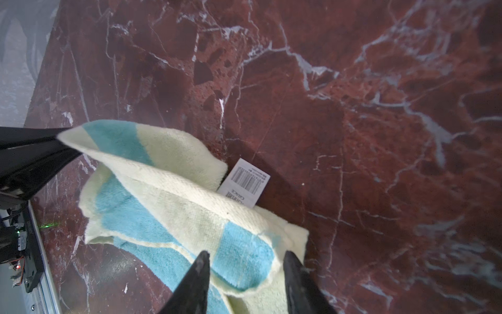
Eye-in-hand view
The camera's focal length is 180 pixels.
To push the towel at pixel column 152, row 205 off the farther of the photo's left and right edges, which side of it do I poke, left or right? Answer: left
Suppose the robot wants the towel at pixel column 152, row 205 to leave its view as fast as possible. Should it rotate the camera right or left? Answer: right
